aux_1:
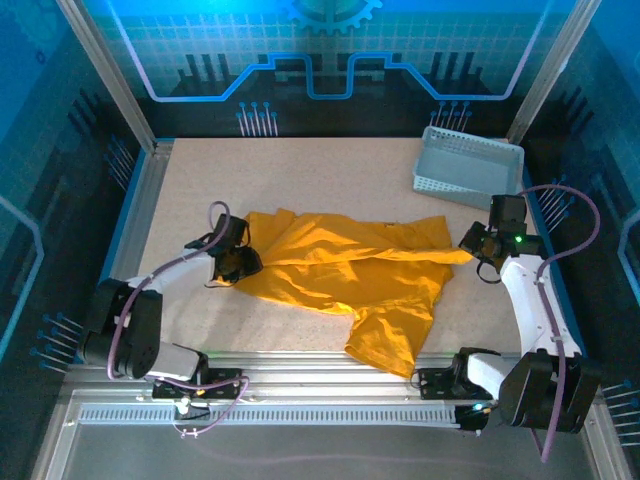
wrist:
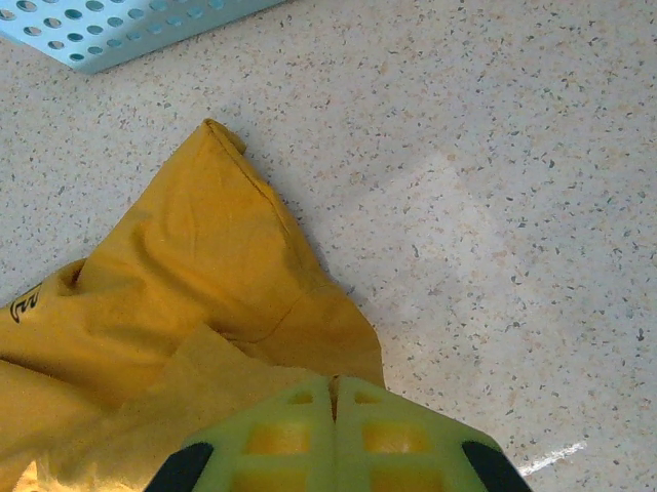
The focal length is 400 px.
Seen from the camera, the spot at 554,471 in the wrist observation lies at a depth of 0.204 m.
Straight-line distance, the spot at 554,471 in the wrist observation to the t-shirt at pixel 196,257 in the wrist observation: 0.227 m.
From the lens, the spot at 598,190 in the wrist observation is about 0.210 m away.
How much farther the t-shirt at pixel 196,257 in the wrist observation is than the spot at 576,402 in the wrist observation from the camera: 0.038 m.
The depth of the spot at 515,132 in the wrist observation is 0.221 m.
